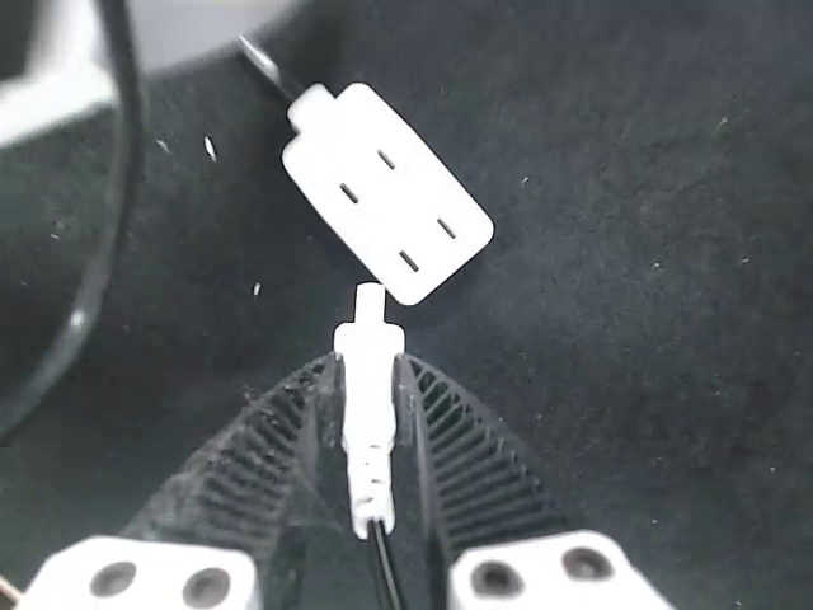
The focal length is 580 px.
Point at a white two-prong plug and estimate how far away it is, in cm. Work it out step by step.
Location: (370, 383)
Edge pixels: (369, 282), (369, 522)
Size in the image = 522 - 282 = 240 px
Real size ≈ 5.6 cm
Distance from the camera = focal length · real size / size in the image = 580 · 5.6 / 240 = 13.5 cm
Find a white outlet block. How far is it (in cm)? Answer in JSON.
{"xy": [388, 191], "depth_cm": 13.5}
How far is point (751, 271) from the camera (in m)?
0.155
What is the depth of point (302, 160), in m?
0.136
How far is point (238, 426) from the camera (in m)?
0.102
